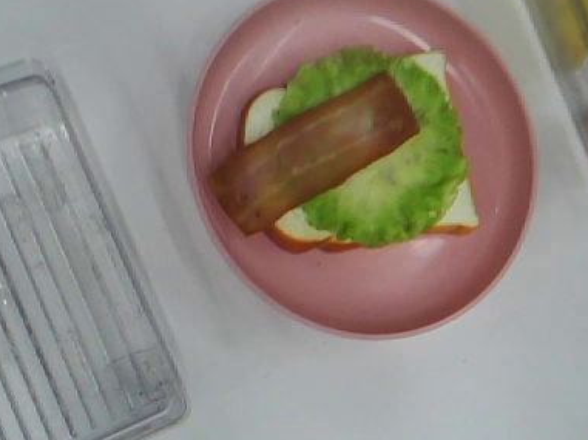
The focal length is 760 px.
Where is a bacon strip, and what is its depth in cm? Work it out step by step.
Position in the image: (309, 155)
Edges: (222, 206), (405, 96)
Size in the image = sqrt((405 - 222)^2 + (206 - 96)^2) = 214 px
Physical size ≈ 12.3 cm
Depth = focal length * physical size / size in the image = 760 * 12.3 / 214 = 43.7 cm
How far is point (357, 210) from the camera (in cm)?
43.6
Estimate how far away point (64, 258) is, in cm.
42.5
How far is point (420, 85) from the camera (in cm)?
45.0
